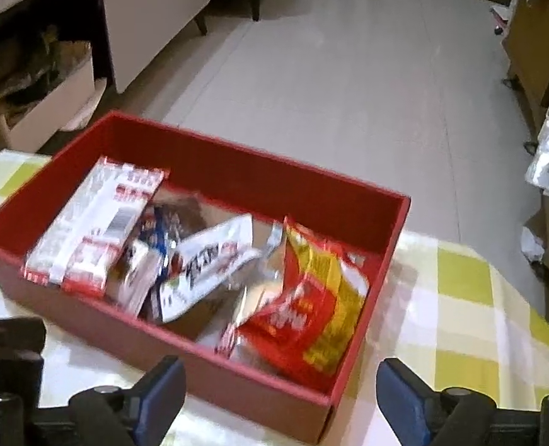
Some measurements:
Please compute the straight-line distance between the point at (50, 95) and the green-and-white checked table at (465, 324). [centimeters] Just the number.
67.2

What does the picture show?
An open box holding several packaged items sits on a cloth-covered table, with a grey floor behind it and dark gripper parts at the bottom edge.

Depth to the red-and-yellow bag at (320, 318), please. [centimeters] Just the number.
26.2

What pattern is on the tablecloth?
Pale checks

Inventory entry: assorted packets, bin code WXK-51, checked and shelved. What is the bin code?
The bin code is WXK-51.

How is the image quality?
The image is a little soft and grainy, with fine detail smeared.

